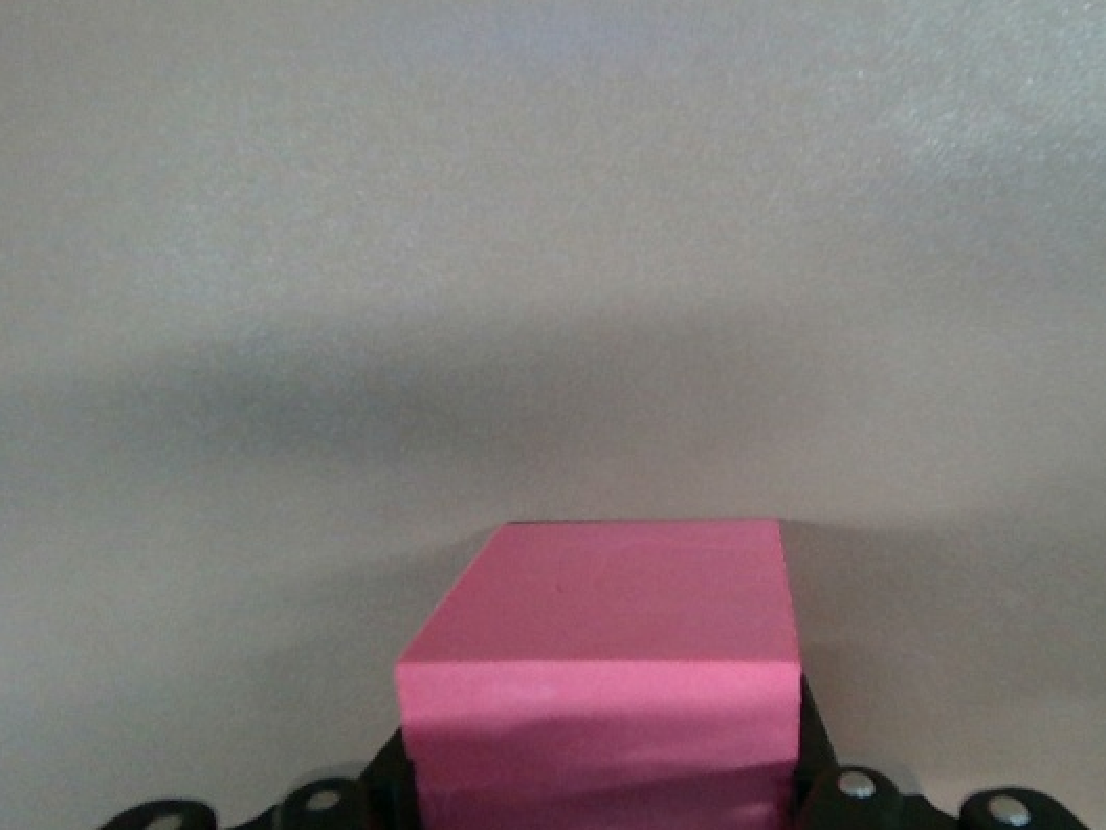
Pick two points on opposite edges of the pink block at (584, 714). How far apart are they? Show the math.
Actual size ≈ 5.7 cm
Edge pixels: (403, 714), (797, 714)
Apparent size = 797 − 403 = 394 px
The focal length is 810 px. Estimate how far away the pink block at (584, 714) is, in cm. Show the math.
Distance from the camera = focal length × actual size ÷ apparent size = 810 × 5.7 ÷ 394 = 11.7 cm
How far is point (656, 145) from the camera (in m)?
0.157
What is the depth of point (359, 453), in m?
0.176
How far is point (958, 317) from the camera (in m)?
0.159
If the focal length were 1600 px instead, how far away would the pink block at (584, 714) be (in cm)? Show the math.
Distance from the camera = focal length × actual size ÷ apparent size = 1600 × 5.7 ÷ 394 = 23.1 cm
